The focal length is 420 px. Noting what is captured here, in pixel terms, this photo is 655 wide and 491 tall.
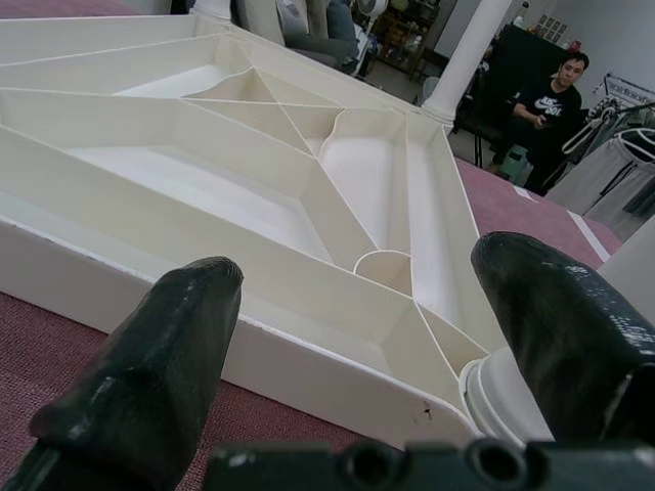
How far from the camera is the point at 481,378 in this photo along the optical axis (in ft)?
0.476

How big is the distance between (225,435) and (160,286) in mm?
73

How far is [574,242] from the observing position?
0.489 m

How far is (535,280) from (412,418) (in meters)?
0.077

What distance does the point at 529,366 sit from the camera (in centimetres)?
7.8

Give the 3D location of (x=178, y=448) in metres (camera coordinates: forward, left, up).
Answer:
(0.067, 0.024, -0.034)

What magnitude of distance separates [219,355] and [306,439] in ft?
0.227

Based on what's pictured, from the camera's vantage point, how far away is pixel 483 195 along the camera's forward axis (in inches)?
18.95

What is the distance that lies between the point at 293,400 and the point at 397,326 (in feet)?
0.185

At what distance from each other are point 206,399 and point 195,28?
1.618 feet

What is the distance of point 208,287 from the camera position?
0.078 m

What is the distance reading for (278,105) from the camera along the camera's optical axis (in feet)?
0.938

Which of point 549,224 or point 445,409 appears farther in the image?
point 549,224

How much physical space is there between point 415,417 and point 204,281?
0.091 metres

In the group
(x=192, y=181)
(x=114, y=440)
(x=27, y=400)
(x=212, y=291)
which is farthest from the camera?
(x=192, y=181)

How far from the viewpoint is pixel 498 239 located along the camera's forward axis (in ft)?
0.314

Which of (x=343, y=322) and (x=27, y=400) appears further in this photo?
(x=343, y=322)

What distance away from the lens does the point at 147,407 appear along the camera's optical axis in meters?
0.061

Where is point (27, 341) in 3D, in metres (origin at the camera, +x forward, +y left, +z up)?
(0.125, 0.091, -0.030)

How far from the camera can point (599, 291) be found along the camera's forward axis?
6.9 cm

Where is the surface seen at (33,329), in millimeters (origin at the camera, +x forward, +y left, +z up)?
(128, 92, -28)

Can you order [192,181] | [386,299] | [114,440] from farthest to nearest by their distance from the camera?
[192,181]
[386,299]
[114,440]

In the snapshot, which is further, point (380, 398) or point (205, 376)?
point (380, 398)
